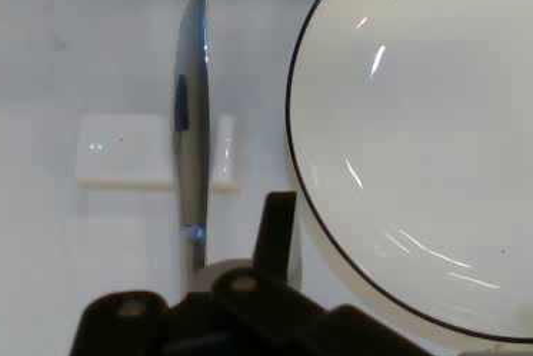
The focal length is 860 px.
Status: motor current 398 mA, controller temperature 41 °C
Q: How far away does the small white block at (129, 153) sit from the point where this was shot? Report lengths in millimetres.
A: 378 millimeters.
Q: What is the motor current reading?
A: 398 mA
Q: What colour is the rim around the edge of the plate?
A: The plate's rim is dark, close to black.
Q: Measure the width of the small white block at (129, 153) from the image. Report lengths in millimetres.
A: Around 43 millimeters across.
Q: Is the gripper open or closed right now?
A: It's hard to tell from this view, because the ends of the dark fingers aren't all clearly visible.
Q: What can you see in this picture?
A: A plate, a knife-like utensil, white block-like pieces and black gripper parts.
